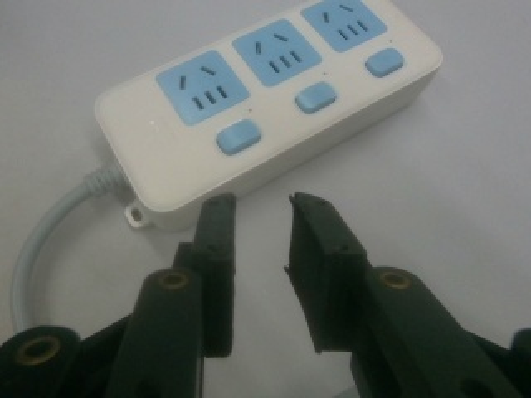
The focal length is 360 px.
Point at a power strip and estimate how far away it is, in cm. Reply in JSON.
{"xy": [213, 121], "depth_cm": 16.2}
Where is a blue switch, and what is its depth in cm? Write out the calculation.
Position in the image: (316, 97)
Opposite edges: (298, 107), (332, 88)
Size in the image = √((332 - 298)² + (107 - 88)²) = 39 px
True size ≈ 1.9 cm
Distance from the camera = focal length × true size / size in the image = 360 × 1.9 / 39 = 17.5 cm
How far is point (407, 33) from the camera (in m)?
0.184
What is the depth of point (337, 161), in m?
0.190
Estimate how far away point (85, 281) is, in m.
0.165
